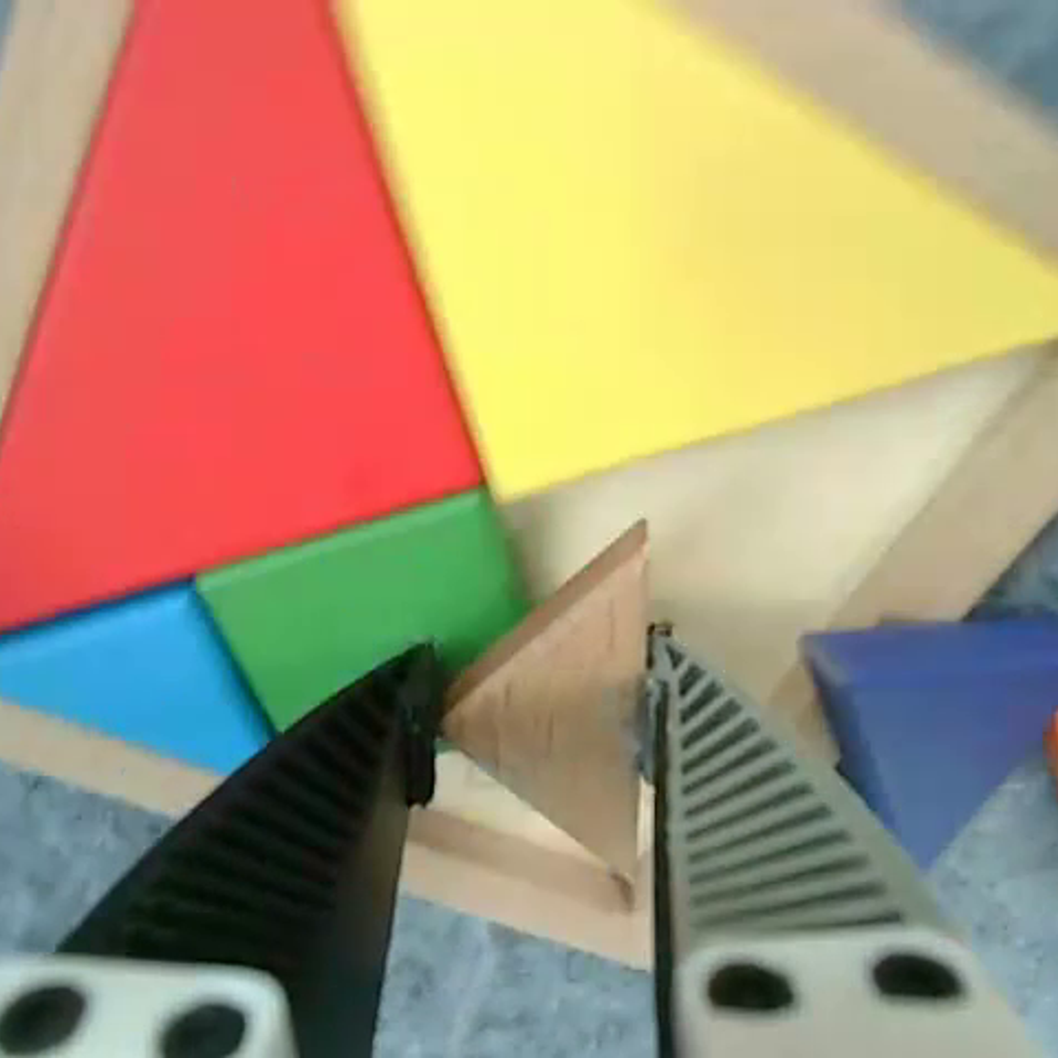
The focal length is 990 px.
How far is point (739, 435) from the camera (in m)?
0.116
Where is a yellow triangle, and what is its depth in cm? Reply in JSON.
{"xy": [668, 258], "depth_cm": 10.0}
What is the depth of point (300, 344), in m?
0.103
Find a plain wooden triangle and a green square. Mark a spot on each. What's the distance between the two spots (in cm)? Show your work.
Plain wooden triangle: pixel (541, 710), depth ≈ 11.5 cm
Green square: pixel (316, 611), depth ≈ 11.8 cm
Gap in the image plane ≈ 2.9 cm
Depth gap = 11.8 − 11.5 = 0.3 cm
Total distance = √(gap in the image plane² + depth gap²) = √(2.9² + 0.3²) = 2.9 cm
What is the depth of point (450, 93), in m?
0.092
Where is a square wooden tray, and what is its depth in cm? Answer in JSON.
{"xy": [970, 457], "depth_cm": 11.5}
